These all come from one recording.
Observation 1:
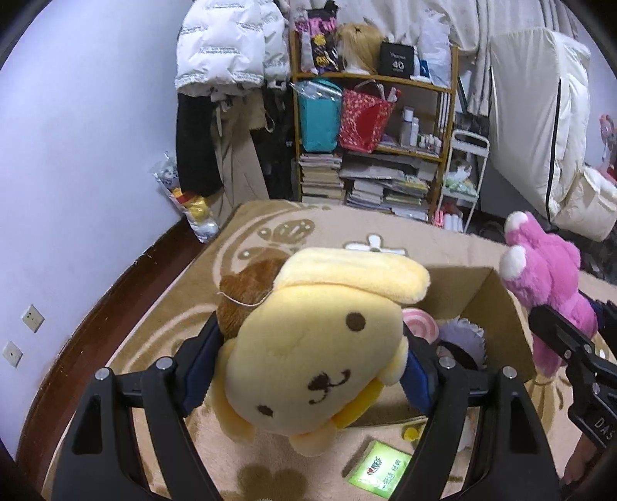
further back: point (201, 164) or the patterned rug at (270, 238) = Point (201, 164).
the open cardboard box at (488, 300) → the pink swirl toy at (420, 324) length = 9.5 cm.
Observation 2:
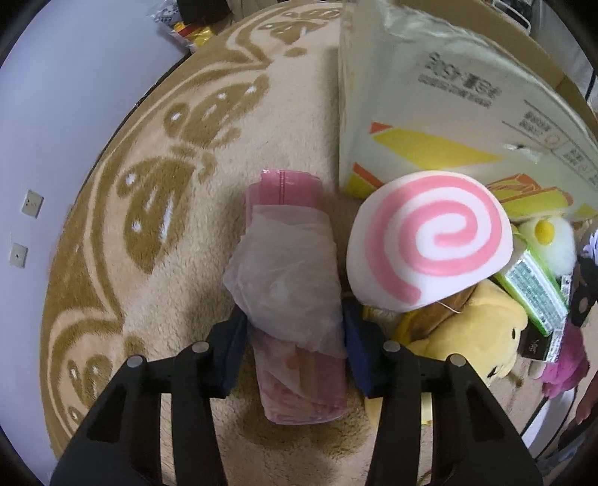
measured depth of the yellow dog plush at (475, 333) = 7.8 cm.
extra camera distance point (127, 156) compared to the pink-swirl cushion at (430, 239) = 9.8 cm.
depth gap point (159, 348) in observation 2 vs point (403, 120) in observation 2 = 5.5 cm.
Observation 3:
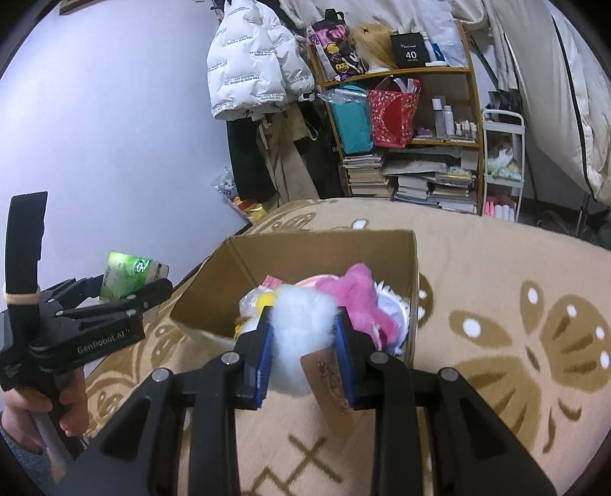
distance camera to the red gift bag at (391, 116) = 78.3 cm.
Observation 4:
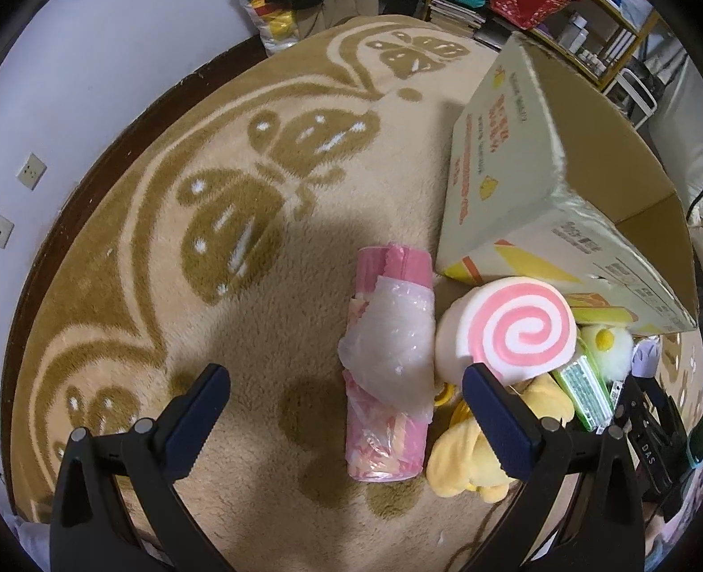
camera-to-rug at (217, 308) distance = 15.6 cm.
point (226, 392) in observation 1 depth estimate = 7.8 cm.
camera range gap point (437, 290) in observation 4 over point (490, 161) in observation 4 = 5.4 cm.
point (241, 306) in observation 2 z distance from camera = 10.0 cm.
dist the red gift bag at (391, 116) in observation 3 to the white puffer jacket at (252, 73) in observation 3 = 57.2 cm.
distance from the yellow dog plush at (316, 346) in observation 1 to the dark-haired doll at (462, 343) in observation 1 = 23.4 cm.
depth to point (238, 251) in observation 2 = 10.6 cm.
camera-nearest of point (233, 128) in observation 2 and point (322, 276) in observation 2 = Point (322, 276) in observation 2.
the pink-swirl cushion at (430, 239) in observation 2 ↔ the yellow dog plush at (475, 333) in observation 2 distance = 5.6 cm.
